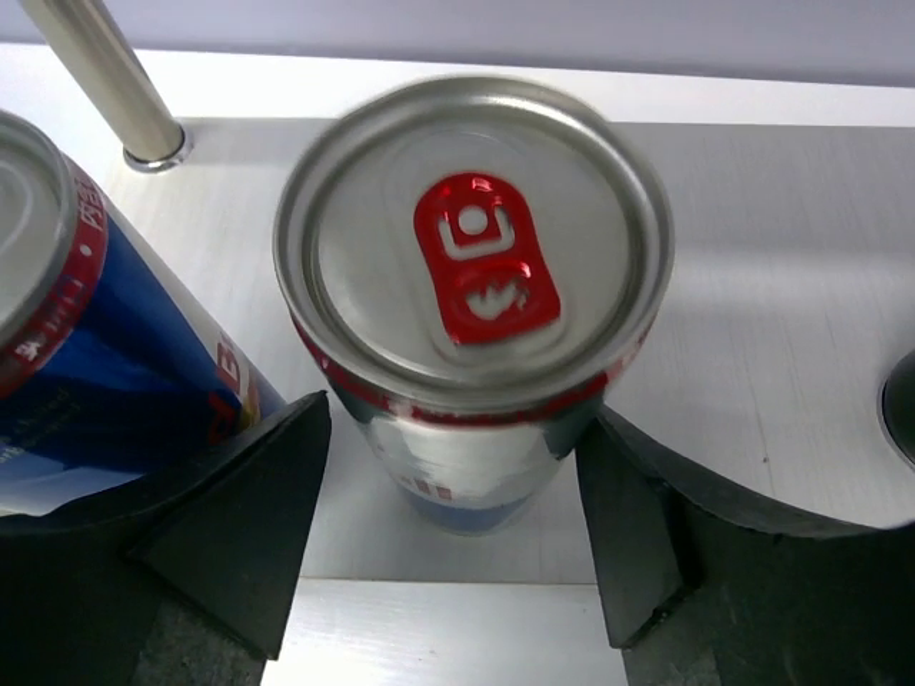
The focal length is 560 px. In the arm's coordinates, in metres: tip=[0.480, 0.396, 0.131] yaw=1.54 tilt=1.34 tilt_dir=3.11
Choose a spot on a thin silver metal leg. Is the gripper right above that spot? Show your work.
Thin silver metal leg: at (80, 32)
Spot straight below the gripper: (449, 409)
Error right in the image ≈ -0.130 m
Error up in the image ≈ 0.133 m
Image right, in the arm's axes = (cos(yaw), sin(yaw)) = (cos(1.54), sin(1.54)) = (0.031, 1.000)
Image up, in the arm's axes = (-sin(yaw), cos(yaw)) = (-1.000, 0.031)
Move = error right × image right + error up × image up = -0.130 × (0.031, 1.000) + 0.133 × (-1.000, 0.031) = (-0.137, -0.126) m
New position = tip + move = (0.480, 0.396) + (-0.137, -0.126) = (0.343, 0.270) m
Length of the move = √((-0.137)² + (-0.126)²) = 0.186 m
Lined up (within 0.02 m)? 0.186 ≥ 0.02, so no
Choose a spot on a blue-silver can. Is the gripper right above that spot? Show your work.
Blue-silver can: at (122, 379)
Spot straight below the gripper: (449, 409)
Error right in the image ≈ -0.045 m
Error up in the image ≈ -0.017 m (measured parallel to the ground, though from here the point appears above the landing spot)
Image right, in the arm's axes = (cos(yaw), sin(yaw)) = (cos(1.54), sin(1.54)) = (0.031, 1.000)
Image up, in the arm's axes = (-sin(yaw), cos(yaw)) = (-1.000, 0.031)
Move = error right × image right + error up × image up = -0.045 × (0.031, 1.000) + (-0.017) × (-1.000, 0.031) = (0.016, -0.046) m
New position = tip + move = (0.480, 0.396) + (0.016, -0.046) = (0.496, 0.350) m
Length of the move = √(0.016² + (-0.046)²) = 0.049 m
Lined up (within 0.02 m)? 0.049 ≥ 0.02, so no
